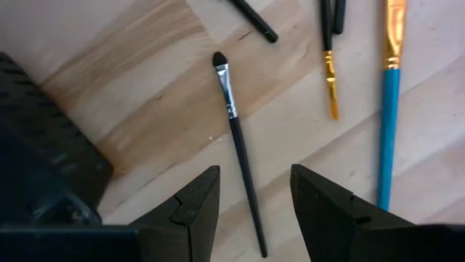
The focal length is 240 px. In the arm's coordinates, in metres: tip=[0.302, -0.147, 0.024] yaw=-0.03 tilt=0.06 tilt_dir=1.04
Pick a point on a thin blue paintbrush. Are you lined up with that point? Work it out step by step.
Thin blue paintbrush: at (391, 92)
Spot straight below the gripper: (249, 145)
Gap right in the image: about 0.080 m
Gap up in the image: about 0.034 m
Image right, in the arm's axes = (cos(yaw), sin(yaw)) = (cos(-0.03), sin(-0.03)) = (1.000, -0.030)
Image up, in the arm's axes = (-sin(yaw), cos(yaw)) = (0.030, 1.000)
Move = gap right * image right + gap up * image up = 0.080 * (1.000, -0.030) + 0.034 * (0.030, 1.000) = (0.081, 0.032) m
New position = tip + move = (0.302, -0.147) + (0.081, 0.032) = (0.383, -0.115) m
Distance to move = sqrt(0.081^2 + 0.032^2) = 0.087 m
Lined up (within 0.02 m)? 0.087 >= 0.02, so no
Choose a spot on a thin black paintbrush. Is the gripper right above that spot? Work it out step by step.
Thin black paintbrush: at (220, 61)
Spot straight below the gripper: (249, 145)
Gap right in the image: about -0.017 m
Gap up in the image: about 0.051 m
Image right, in the arm's axes = (cos(yaw), sin(yaw)) = (cos(-0.03), sin(-0.03)) = (1.000, -0.030)
Image up, in the arm's axes = (-sin(yaw), cos(yaw)) = (0.030, 1.000)
Move = gap right * image right + gap up * image up = -0.017 * (1.000, -0.030) + 0.051 * (0.030, 1.000) = (-0.015, 0.052) m
New position = tip + move = (0.302, -0.147) + (-0.015, 0.052) = (0.287, -0.095) m
Distance to move = sqrt((-0.015)^2 + 0.052^2) = 0.054 m
Lined up (within 0.02 m)? 0.054 >= 0.02, so no
